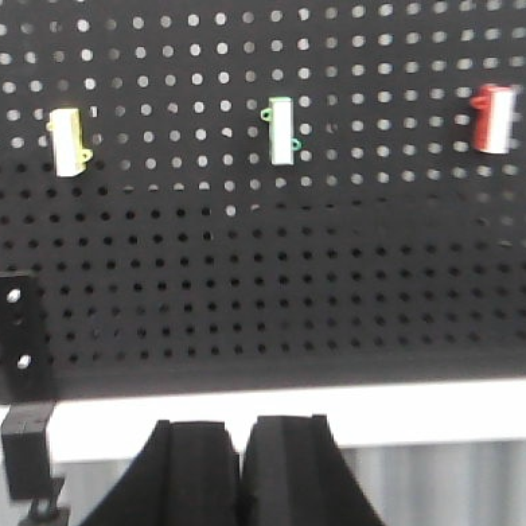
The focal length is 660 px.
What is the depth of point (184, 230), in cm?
42.4
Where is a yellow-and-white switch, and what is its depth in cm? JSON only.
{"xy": [69, 143], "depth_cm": 39.0}
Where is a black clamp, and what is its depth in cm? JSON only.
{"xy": [28, 456], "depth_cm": 42.5}
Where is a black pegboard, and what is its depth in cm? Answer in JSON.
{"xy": [363, 271], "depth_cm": 43.6}
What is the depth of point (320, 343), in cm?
44.8
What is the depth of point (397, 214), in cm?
42.7
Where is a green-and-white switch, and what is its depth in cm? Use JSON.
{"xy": [284, 131], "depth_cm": 39.8}
